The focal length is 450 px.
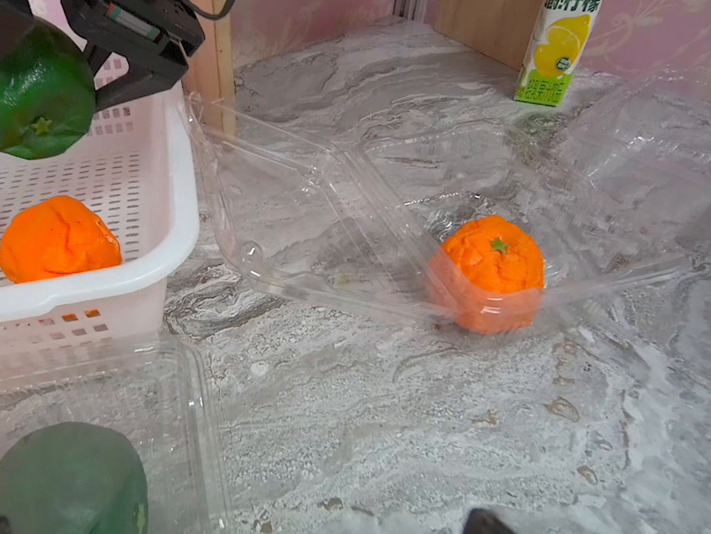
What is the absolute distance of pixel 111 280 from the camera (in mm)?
163

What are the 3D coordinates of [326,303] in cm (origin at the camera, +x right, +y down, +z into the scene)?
(-2.2, 2.3, 31.5)

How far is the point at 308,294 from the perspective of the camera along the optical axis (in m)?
0.319

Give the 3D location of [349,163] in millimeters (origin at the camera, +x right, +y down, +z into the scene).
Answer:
(-9, -92, 447)

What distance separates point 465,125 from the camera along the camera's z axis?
1.693 feet

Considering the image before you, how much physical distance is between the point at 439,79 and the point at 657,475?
458mm

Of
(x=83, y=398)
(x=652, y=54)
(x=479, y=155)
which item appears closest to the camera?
(x=83, y=398)

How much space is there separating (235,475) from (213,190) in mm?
249

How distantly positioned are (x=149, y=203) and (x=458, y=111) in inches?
13.68

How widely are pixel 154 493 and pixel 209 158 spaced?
1.015 feet

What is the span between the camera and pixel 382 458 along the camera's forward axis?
0.243 meters

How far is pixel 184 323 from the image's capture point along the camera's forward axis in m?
0.286

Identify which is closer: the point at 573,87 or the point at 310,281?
the point at 310,281

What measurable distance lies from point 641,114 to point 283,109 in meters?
0.367

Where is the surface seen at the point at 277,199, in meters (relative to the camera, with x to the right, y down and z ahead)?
(-0.071, -0.056, 0.396)

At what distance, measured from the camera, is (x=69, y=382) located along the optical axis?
0.790 feet

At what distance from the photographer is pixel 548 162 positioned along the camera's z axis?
47.5 cm

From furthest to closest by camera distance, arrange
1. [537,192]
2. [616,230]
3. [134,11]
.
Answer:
[537,192] → [616,230] → [134,11]

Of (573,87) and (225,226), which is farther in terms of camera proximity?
(573,87)

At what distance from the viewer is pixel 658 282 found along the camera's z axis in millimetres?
367

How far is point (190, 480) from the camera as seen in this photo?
216 millimetres

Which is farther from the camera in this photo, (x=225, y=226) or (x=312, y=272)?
(x=225, y=226)

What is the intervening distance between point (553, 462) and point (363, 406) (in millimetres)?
94
